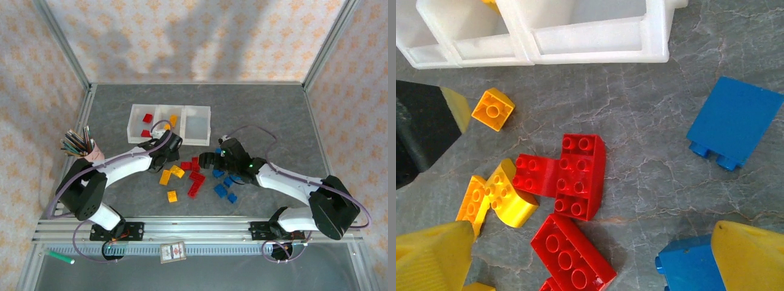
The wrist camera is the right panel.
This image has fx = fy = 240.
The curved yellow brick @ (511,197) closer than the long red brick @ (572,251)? no
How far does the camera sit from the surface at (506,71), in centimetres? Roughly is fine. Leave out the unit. 28
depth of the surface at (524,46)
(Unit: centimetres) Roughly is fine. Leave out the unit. 20
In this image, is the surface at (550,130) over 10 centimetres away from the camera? yes
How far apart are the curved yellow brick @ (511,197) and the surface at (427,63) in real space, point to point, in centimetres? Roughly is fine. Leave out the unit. 23
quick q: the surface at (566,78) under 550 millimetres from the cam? yes
